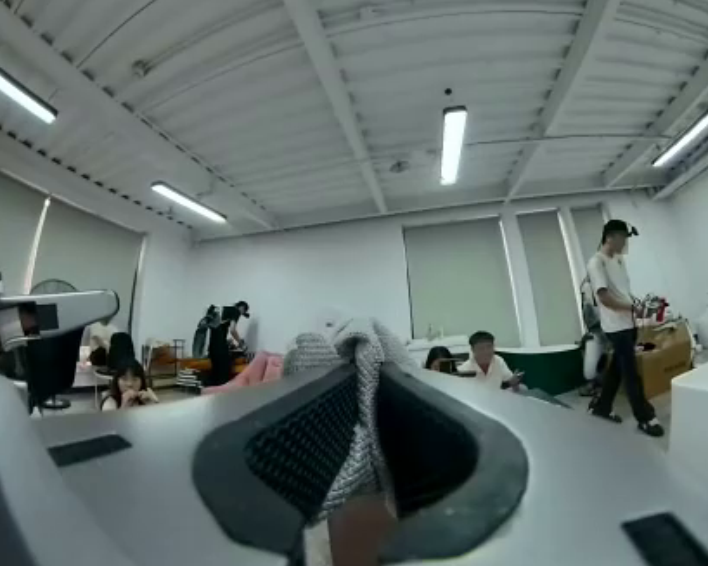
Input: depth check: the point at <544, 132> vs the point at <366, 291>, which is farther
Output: the point at <366, 291>
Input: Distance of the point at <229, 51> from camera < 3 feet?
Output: no
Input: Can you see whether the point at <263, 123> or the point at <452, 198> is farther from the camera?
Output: the point at <452, 198>
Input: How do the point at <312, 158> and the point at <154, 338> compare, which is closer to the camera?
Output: the point at <312, 158>
